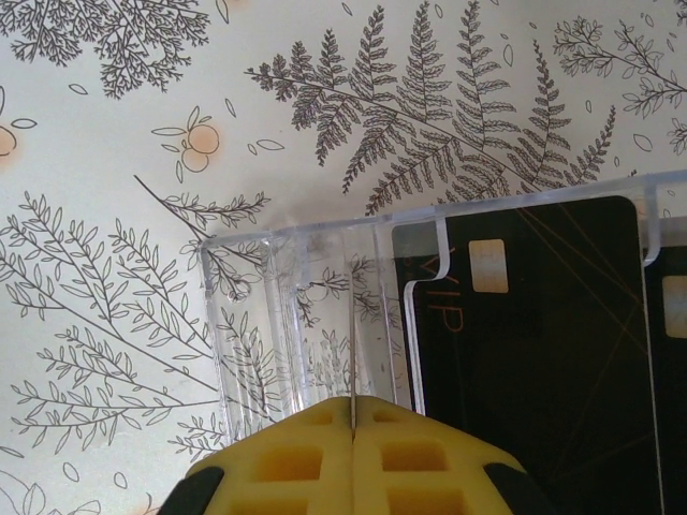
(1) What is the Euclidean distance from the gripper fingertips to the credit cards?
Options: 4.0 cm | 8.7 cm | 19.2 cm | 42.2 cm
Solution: 4.0 cm
